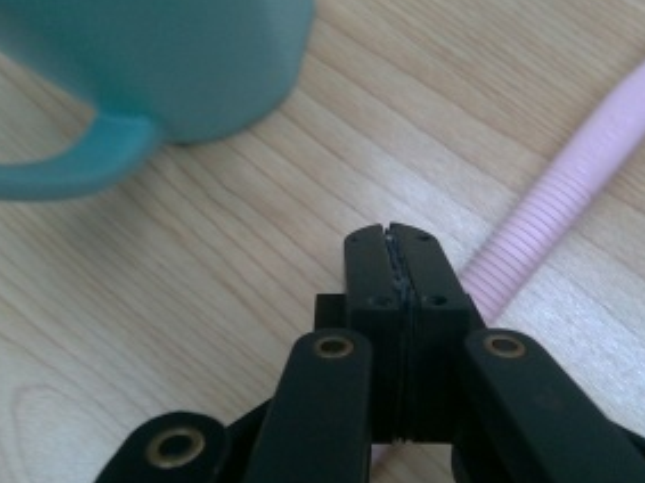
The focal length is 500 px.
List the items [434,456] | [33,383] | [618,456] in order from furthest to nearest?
[33,383]
[434,456]
[618,456]

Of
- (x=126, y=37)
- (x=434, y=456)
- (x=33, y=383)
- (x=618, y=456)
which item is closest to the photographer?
(x=618, y=456)

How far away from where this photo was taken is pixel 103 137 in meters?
0.119

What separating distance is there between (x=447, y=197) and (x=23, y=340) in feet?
0.395

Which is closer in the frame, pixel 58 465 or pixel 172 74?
pixel 172 74

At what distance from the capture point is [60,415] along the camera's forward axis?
0.131 metres

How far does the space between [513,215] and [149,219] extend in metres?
0.097

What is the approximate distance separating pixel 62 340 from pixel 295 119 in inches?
3.43

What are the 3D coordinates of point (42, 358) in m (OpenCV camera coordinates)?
(-0.075, 0.031, 0.136)

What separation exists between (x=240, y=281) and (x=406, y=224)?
0.149 ft

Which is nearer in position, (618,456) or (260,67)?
(618,456)

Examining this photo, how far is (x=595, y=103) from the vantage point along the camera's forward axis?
0.408 feet

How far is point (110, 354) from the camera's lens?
0.434 ft

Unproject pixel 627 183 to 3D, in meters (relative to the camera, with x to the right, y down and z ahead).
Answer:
(0.075, -0.014, 0.118)

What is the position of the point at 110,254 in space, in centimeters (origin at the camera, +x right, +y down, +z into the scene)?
(-5.9, 0.3, 14.0)

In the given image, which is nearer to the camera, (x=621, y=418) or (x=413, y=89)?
(x=621, y=418)

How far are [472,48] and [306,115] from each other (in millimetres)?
50

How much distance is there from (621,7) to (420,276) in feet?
0.348

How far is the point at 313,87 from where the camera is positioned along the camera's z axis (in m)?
0.141

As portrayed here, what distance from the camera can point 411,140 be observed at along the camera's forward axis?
0.131 meters

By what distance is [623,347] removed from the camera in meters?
0.110

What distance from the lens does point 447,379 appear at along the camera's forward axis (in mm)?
76

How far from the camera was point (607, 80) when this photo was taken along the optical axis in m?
0.126
